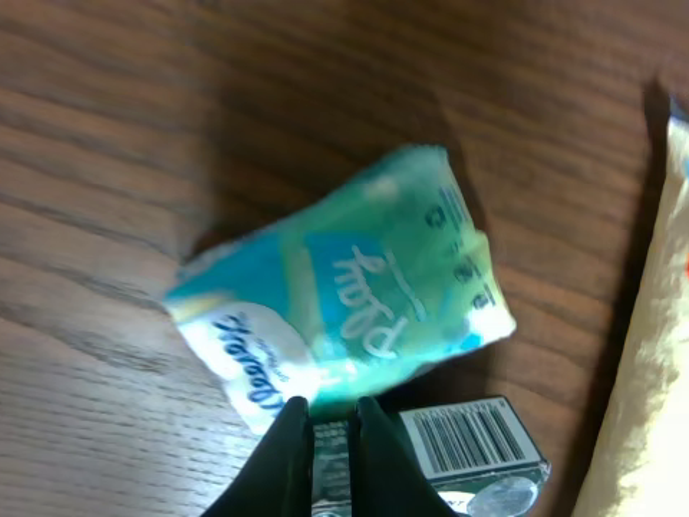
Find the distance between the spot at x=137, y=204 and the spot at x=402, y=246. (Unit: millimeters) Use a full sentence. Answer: The straight-line distance between the spot at x=137, y=204 and the spot at x=402, y=246 is 73 millimeters.
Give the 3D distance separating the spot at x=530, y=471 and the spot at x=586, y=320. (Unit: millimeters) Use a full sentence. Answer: The real-world distance between the spot at x=530, y=471 and the spot at x=586, y=320 is approximately 62 millimeters.
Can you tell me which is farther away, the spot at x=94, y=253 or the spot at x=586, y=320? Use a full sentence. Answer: In this photo, of the spot at x=94, y=253 and the spot at x=586, y=320, the more distant one is the spot at x=586, y=320.
